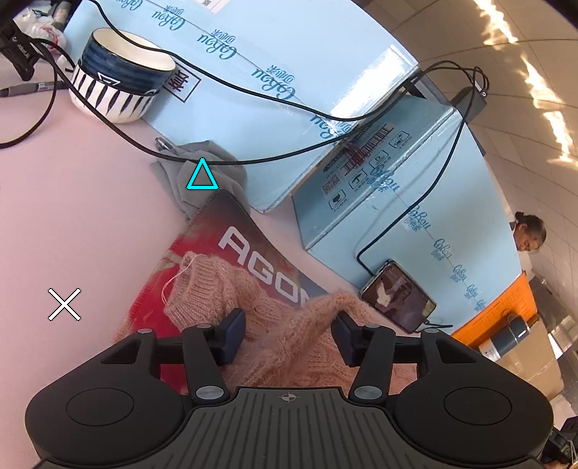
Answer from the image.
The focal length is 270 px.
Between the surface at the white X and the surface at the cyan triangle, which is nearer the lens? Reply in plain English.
The surface at the white X is nearer the lens.

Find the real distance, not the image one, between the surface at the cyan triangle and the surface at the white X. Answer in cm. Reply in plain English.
Around 17 cm, point to point.

